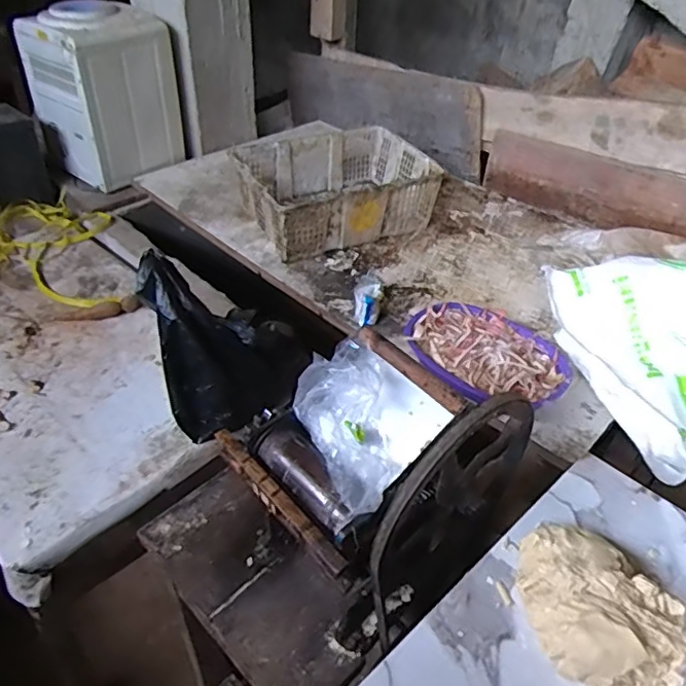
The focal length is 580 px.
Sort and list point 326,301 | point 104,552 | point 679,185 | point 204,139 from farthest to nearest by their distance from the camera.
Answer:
point 204,139, point 679,185, point 326,301, point 104,552

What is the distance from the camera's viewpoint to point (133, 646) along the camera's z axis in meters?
1.29

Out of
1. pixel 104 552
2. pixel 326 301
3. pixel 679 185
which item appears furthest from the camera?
pixel 679 185

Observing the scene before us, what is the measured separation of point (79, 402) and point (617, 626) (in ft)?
3.03

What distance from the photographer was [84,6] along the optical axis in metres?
1.54

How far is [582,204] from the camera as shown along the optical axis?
5.199 ft

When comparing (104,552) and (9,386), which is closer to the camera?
(104,552)

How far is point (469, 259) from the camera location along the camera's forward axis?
4.727ft

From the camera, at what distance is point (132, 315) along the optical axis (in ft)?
4.18

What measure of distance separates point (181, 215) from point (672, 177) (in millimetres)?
1258

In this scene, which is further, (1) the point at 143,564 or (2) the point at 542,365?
(1) the point at 143,564

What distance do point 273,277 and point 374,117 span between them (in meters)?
0.83

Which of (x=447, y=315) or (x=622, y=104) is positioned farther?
(x=622, y=104)

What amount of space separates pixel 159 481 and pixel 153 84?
113.4 centimetres

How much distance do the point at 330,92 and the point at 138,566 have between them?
1.56 metres

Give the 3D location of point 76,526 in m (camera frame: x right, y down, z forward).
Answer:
(-0.407, 0.278, 0.884)

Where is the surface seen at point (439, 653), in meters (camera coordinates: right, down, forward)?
(0.086, 0.277, 0.534)

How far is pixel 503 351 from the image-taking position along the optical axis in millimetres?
1028

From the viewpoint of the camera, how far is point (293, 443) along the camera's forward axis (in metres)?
0.69

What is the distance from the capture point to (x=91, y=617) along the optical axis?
132.2 centimetres

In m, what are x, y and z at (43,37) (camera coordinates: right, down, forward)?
(-0.794, -0.811, 1.476)

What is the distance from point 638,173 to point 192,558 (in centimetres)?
136.7

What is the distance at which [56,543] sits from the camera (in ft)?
2.84
